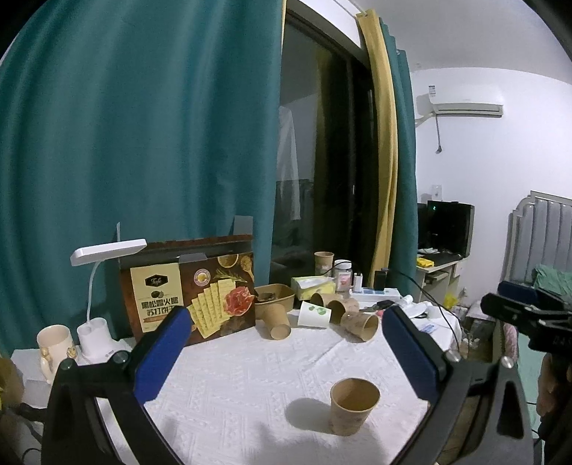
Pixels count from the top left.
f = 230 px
Question: If you measured straight from point (374,321) to point (149,304) with a ruler, what would you get in millimetres? Roughly is fine. Leave out the unit.
Answer: 556

Question: camera to point (431,173) distance pls
(in millimetres) Roughly is fine. Leave out the unit.
Answer: 1907

Question: Which of these two is further from the camera: point (374,321), point (129,282)?
Answer: point (374,321)

Question: Find the distance between point (179,118) and the camera. (in millimetres) Roughly is fine. Leave out the unit.
Answer: 499

Question: What's the depth of point (149,304) in this frame in millimetres? Roughly is fine. Leave out the unit.
Answer: 409

Question: Say whether point (372,290) is located less than 300 millimetres from the camera that shot this. Reply YES or NO.
Answer: NO

